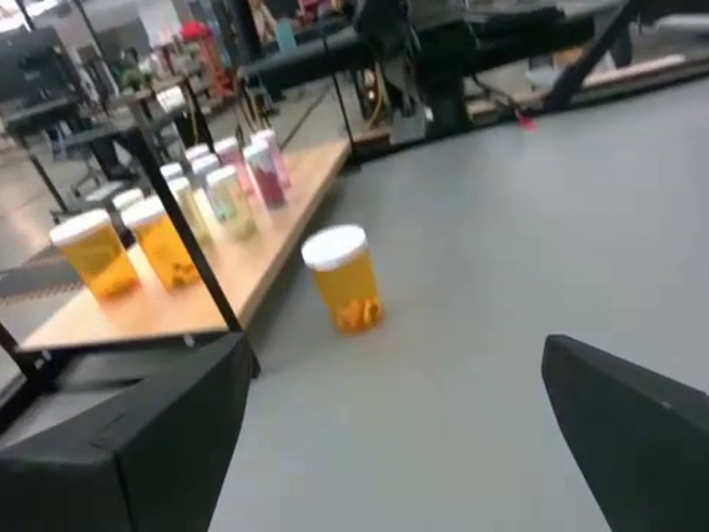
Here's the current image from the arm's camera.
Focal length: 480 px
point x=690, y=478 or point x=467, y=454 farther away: point x=467, y=454
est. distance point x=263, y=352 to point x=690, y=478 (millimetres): 389
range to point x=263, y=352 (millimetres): 429
